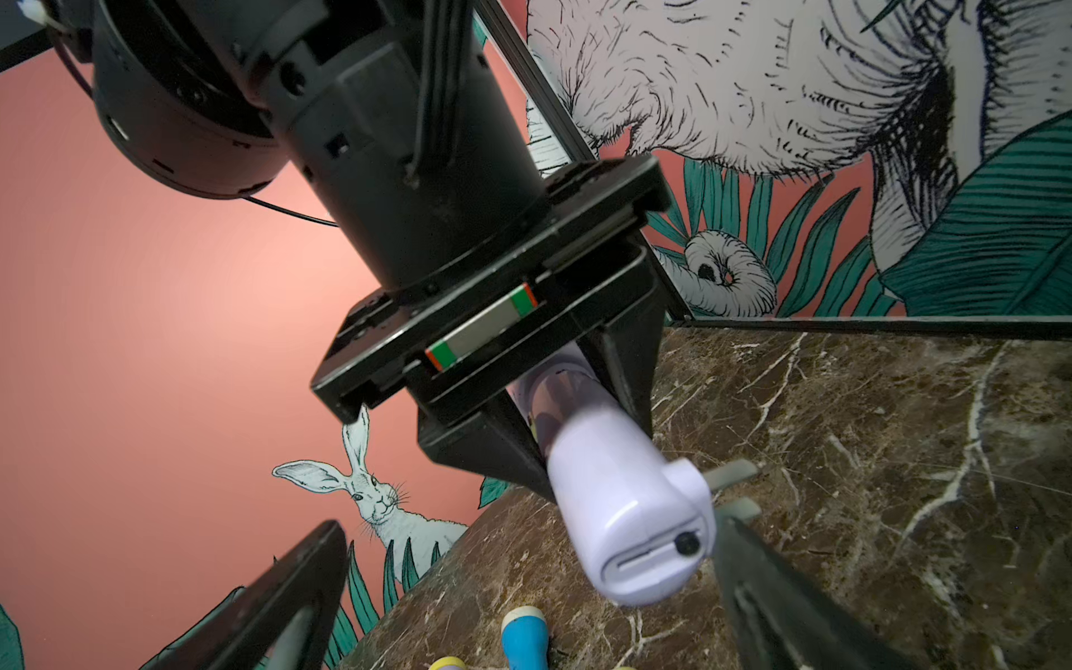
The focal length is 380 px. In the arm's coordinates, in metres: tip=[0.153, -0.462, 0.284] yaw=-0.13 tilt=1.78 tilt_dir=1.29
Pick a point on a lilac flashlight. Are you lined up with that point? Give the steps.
Lilac flashlight: at (614, 499)
Spot straight below the gripper: (527, 537)
Gap right in the picture ≈ 0.023 m
Gap up in the picture ≈ 0.001 m
Picture right, in the arm's axes = (cos(yaw), sin(yaw)) = (cos(-0.13), sin(-0.13)) = (0.992, -0.130)
Picture up, in the arm's axes = (-sin(yaw), cos(yaw)) = (0.130, 0.992)
Move = gap right × picture right + gap up × picture up = 0.023 × (0.992, -0.130) + 0.001 × (0.130, 0.992) = (0.023, -0.002) m
Goal = tip + move = (0.153, -0.462) + (0.023, -0.002) = (0.176, -0.464) m
Distance to move = √(0.023² + (-0.002)²) = 0.023 m
Lined up (within 0.02 m)? 0.023 ≥ 0.02, so no
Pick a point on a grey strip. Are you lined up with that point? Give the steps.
Grey strip: at (481, 329)
Spot straight below the gripper: (527, 537)
Gap right in the picture ≈ 0.019 m, after correcting for the viewing angle (in raw pixels, the point is left of the landing spot)
Gap up in the picture ≈ 0.007 m
Picture right, in the arm's axes = (cos(yaw), sin(yaw)) = (cos(-0.13), sin(-0.13)) = (0.992, -0.130)
Picture up, in the arm's axes = (-sin(yaw), cos(yaw)) = (0.130, 0.992)
Move = gap right × picture right + gap up × picture up = 0.019 × (0.992, -0.130) + 0.007 × (0.130, 0.992) = (0.020, 0.004) m
Goal = tip + move = (0.153, -0.462) + (0.020, 0.004) = (0.173, -0.458) m
Distance to move = √(0.020² + 0.004²) = 0.02040 m
Lined up (within 0.02 m)? 0.02040 ≥ 0.02, so no
